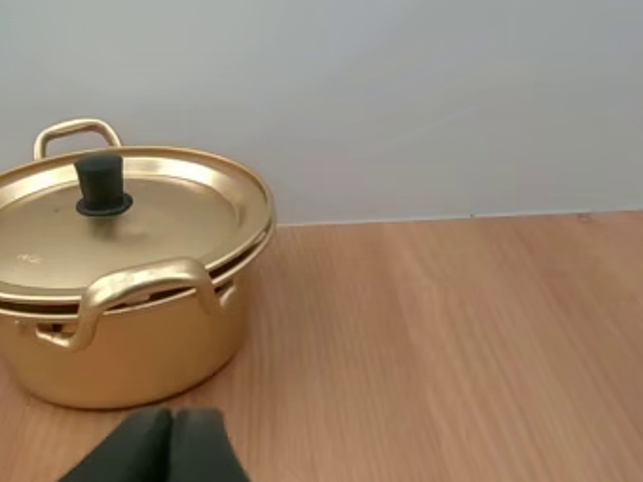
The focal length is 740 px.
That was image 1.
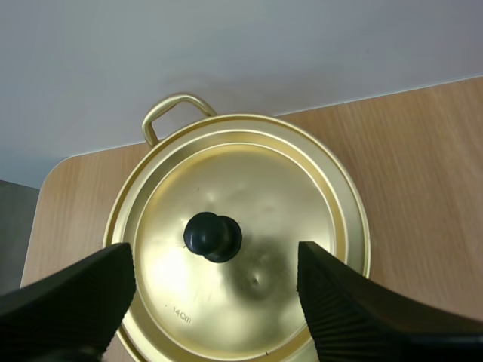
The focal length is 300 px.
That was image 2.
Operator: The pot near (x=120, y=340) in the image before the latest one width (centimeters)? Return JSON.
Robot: {"value_cm": 15.9}
